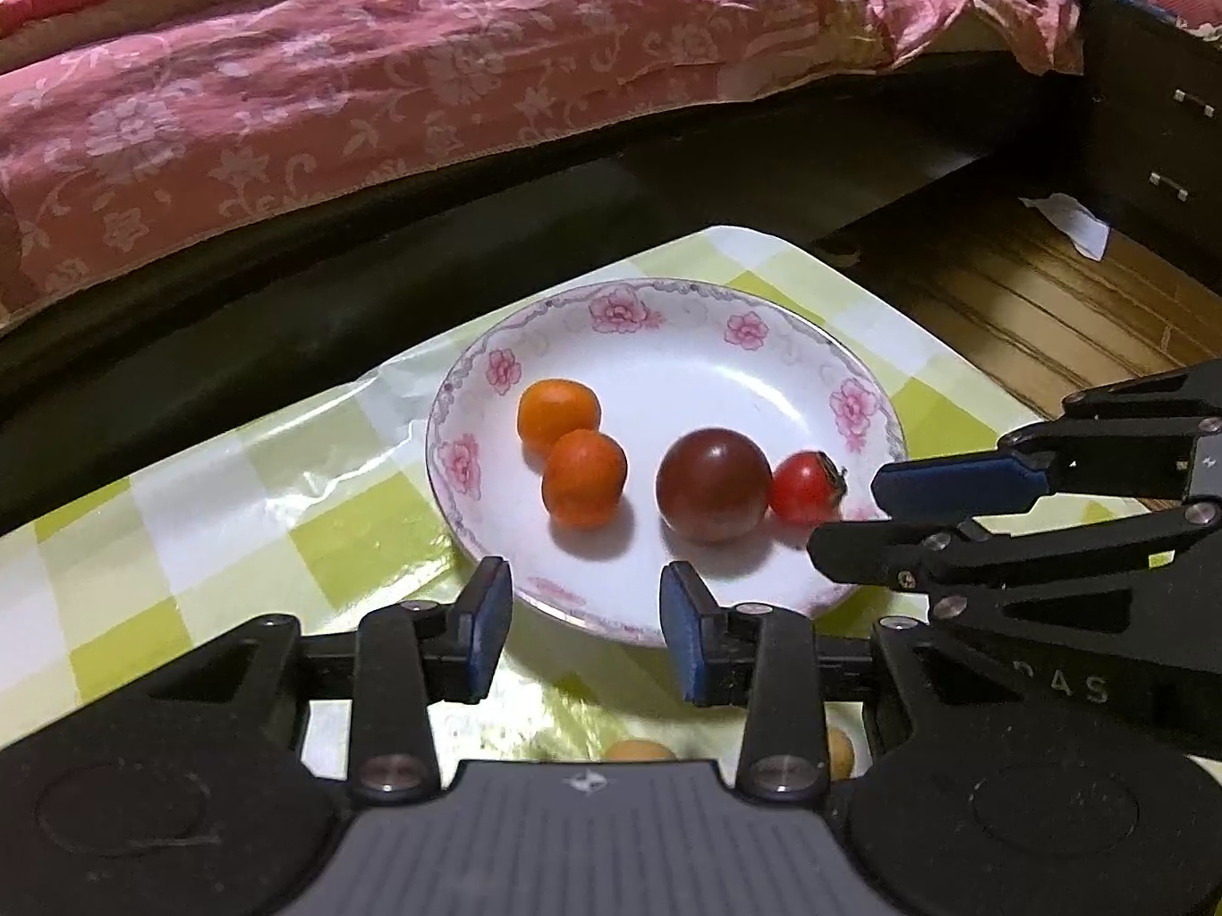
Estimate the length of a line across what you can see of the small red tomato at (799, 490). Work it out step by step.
Actual size ~ 2.8 cm
Edge pixels: (769, 504), (840, 473)
Size in the image = sqrt((840 - 769)**2 + (504 - 473)**2) = 77 px
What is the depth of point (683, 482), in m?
0.220
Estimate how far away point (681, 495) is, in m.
0.220
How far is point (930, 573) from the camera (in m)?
0.131
